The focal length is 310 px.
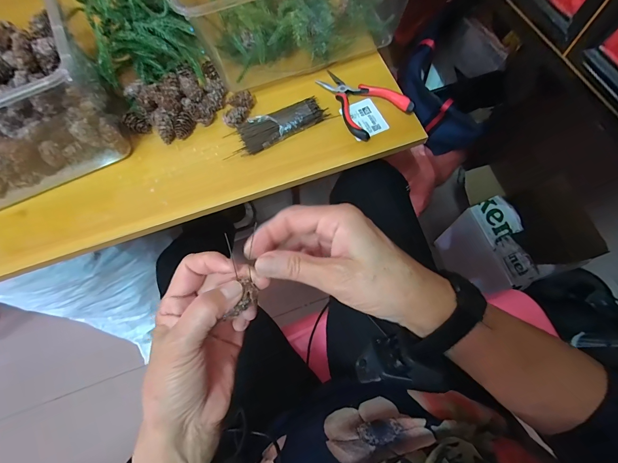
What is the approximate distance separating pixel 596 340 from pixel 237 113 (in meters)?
0.90

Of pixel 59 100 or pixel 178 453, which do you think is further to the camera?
pixel 59 100

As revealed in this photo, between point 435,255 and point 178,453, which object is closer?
point 178,453

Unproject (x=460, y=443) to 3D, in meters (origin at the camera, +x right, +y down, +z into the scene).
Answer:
(0.128, 0.179, 0.261)

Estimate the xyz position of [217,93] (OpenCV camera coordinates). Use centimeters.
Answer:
(-12.7, -19.2, 42.8)

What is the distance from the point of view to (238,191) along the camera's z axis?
40.9 centimetres

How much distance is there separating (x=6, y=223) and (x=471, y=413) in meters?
0.59

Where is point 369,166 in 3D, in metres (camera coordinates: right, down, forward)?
(0.095, -0.101, 0.478)

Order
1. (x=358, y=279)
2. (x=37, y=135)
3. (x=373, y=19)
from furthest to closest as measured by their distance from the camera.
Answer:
(x=373, y=19)
(x=37, y=135)
(x=358, y=279)

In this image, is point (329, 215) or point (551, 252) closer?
point (329, 215)

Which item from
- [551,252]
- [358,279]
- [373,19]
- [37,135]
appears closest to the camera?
[358,279]

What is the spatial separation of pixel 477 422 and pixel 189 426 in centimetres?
25.6

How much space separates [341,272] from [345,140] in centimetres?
27.3

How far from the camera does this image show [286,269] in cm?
21.2

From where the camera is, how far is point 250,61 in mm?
432

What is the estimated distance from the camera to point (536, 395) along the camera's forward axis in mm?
231

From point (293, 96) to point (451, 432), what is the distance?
0.45 m

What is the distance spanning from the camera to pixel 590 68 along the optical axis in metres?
0.25

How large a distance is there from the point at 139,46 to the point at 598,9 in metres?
0.49

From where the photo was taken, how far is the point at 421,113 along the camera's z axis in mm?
666

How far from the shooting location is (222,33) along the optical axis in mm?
457

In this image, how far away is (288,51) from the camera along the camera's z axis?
18.07 inches

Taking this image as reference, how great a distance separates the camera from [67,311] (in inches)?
25.76
